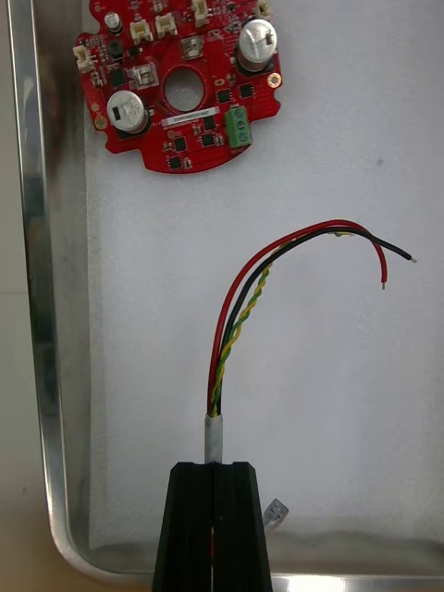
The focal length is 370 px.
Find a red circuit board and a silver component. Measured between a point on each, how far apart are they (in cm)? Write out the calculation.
Red circuit board: pixel (216, 65), depth ≈ 16.7 cm
Silver component: pixel (256, 43), depth ≈ 15.0 cm
Offset in the image plane ≈ 1.6 cm
Depth offset = 16.7 - 15.0 = 1.7 cm
Straight-line distance = sqrt(offset in the image plane^2 + depth offset^2) = sqrt(1.6^2 + 1.7^2) = 2.3 cm
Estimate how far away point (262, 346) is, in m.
0.199
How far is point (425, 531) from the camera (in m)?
0.212
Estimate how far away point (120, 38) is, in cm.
16.0
